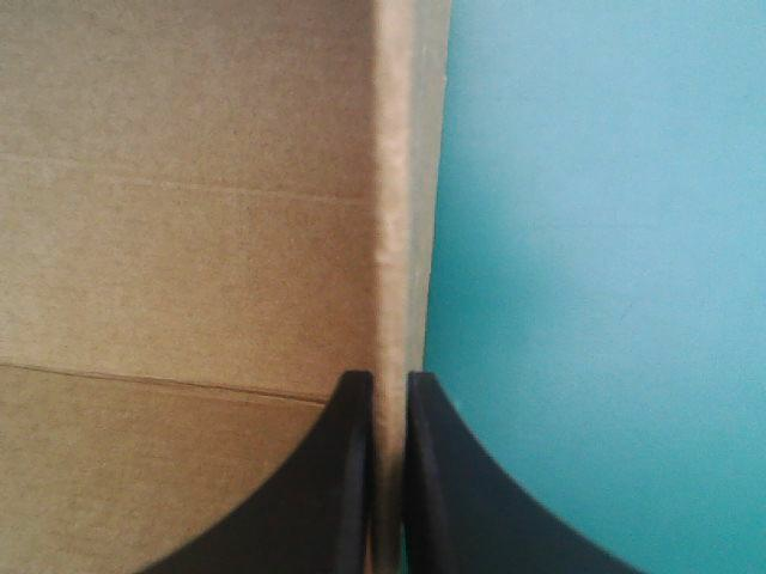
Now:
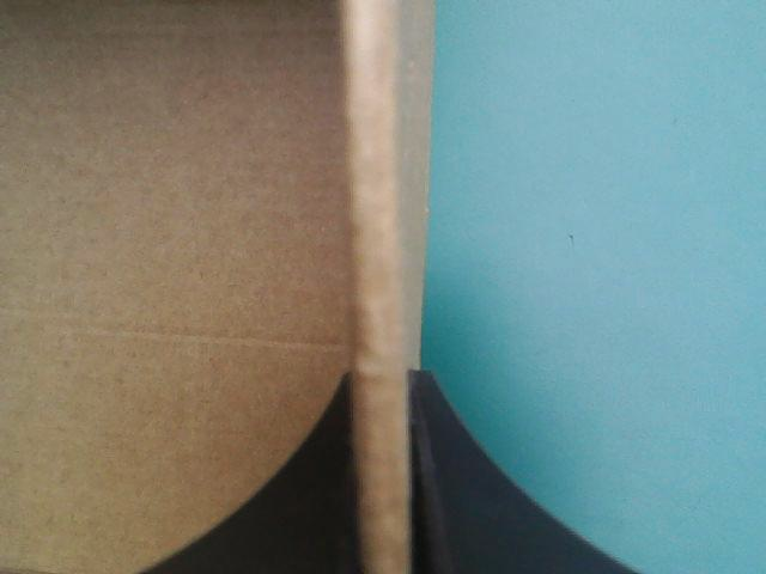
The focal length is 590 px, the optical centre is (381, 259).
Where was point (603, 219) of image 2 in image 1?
out of view
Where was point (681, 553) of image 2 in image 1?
[595, 375]
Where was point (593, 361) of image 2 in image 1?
[486, 129]
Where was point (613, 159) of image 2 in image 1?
out of view
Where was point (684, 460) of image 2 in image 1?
[606, 258]
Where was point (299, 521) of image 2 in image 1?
on the gripper
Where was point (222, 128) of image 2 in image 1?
out of view
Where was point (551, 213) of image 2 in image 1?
out of view
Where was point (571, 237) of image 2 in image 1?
out of view
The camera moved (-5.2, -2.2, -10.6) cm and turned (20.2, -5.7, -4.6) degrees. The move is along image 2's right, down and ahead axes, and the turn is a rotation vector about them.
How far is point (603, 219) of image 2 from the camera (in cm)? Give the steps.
Match in image 1: out of view, so can't triangulate
Depth ≈ 32.4 cm
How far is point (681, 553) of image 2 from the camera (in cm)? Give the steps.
Match in image 1: (595, 375)
Lens distortion: small
With the camera's turn undone = (595, 375) rotated by (-20.2, 5.7, 4.6) degrees = (684, 655)
Parallax in y = 655 - 553 = 102 px
Pixels from centre = 655 - 259 = 396 px
Depth = (focal length * move down - pixels from centre * move ahead) / parallax = (590 * (-2.2) - 396 * (-10.6)) / 102 = (-1298 - (-4197.6)) / 102 = 2899.6 / 102 = 28.4 cm
